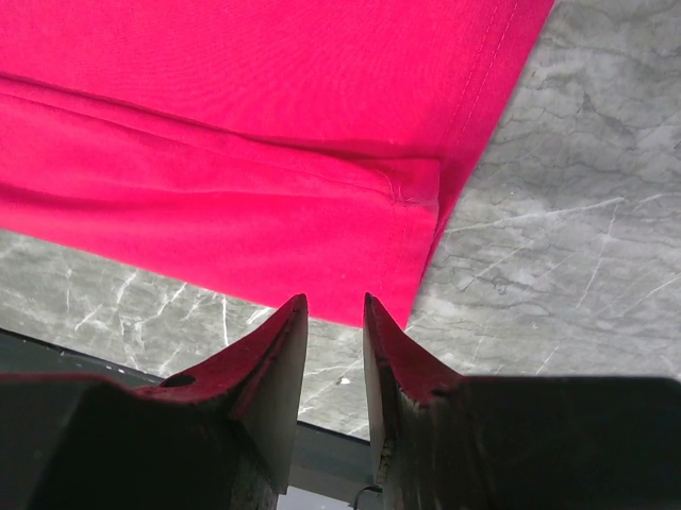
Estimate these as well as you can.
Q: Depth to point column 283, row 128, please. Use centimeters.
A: 19.0 centimeters.
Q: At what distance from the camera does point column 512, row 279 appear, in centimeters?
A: 22.3 centimeters.
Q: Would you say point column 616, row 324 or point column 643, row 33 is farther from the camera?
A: Point column 616, row 324.
